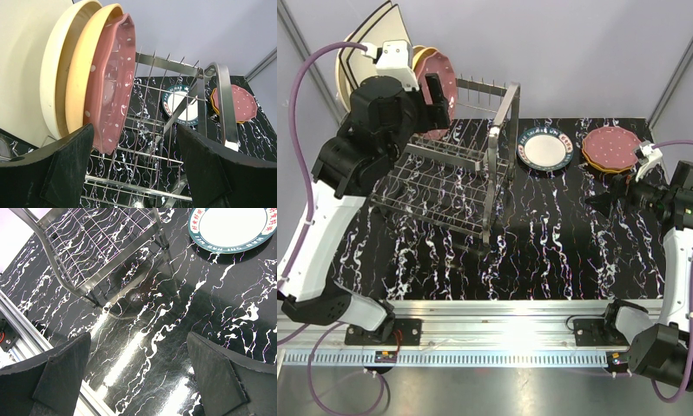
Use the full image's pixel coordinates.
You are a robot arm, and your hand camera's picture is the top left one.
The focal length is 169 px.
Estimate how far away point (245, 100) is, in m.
0.770
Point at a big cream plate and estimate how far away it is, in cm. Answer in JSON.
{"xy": [22, 65], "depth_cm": 19.1}
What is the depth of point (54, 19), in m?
0.232
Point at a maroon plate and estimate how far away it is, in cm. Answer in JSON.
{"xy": [113, 82], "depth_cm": 29.2}
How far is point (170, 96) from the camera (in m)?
0.749
